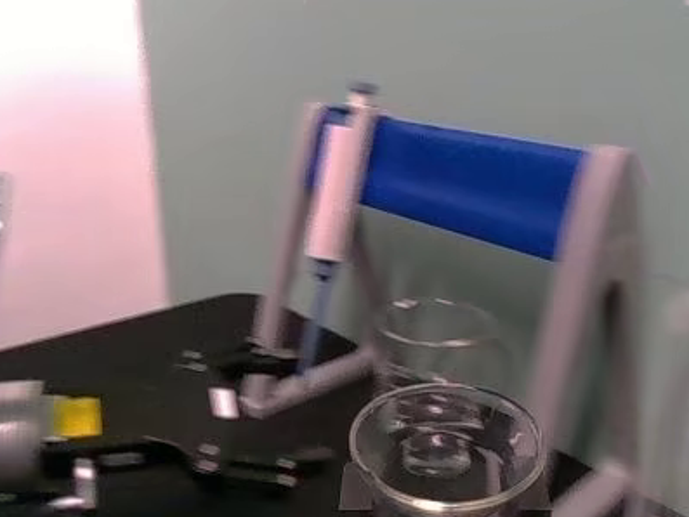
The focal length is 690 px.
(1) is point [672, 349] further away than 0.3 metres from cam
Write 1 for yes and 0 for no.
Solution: 1
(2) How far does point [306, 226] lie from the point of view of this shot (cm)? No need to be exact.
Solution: 57 centimetres
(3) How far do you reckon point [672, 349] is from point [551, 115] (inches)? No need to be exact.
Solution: 8 inches
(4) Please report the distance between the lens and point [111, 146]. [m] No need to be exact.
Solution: 1.03 metres
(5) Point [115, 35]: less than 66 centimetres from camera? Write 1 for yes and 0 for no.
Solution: 0
